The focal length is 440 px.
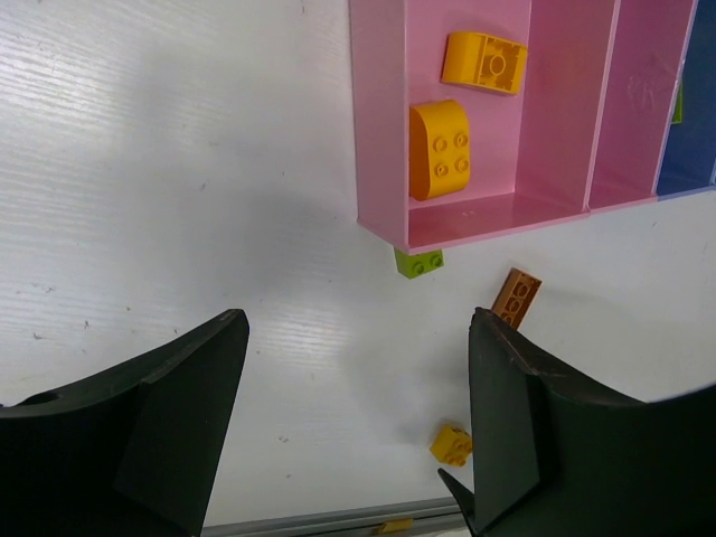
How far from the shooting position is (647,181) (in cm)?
33.8

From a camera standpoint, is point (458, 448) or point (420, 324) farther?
point (458, 448)

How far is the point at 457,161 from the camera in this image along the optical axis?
0.285 metres

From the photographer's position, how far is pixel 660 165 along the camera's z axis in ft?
1.082

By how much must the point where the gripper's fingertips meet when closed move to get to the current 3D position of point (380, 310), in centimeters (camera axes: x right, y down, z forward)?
(2.4, 1.4, 20.4)

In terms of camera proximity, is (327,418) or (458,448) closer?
(327,418)

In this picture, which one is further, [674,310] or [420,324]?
[674,310]

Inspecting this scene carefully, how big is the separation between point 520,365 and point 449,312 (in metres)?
0.297

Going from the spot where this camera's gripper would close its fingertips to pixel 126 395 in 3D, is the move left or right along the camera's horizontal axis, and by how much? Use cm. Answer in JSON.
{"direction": "left", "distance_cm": 3.8}

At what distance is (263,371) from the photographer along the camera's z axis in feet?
1.072

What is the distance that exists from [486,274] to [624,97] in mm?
176

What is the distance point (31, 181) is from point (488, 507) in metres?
0.261

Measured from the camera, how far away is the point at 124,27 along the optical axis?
22.5 centimetres

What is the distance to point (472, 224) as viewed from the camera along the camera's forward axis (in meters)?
0.296

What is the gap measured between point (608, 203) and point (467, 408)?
0.764 feet

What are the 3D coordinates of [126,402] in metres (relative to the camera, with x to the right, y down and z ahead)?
(-0.044, 0.025, 0.082)

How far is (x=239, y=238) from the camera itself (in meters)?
0.287

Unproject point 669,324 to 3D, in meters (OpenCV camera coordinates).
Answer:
(0.393, 0.066, 0.548)

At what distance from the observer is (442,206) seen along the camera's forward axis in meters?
0.338

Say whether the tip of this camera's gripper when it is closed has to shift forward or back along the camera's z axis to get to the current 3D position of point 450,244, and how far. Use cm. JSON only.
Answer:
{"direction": "forward", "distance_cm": 12.0}

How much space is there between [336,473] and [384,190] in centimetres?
26.5

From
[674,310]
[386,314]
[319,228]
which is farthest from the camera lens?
[674,310]

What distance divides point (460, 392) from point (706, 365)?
45.1 cm

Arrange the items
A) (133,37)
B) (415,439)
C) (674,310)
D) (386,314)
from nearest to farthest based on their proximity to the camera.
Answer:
1. (133,37)
2. (386,314)
3. (415,439)
4. (674,310)

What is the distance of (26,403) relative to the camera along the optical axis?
0.246ft

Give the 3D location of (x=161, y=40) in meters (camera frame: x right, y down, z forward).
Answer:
(-0.106, -0.125, 0.234)

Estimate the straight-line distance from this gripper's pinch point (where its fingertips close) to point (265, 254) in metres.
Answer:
0.161
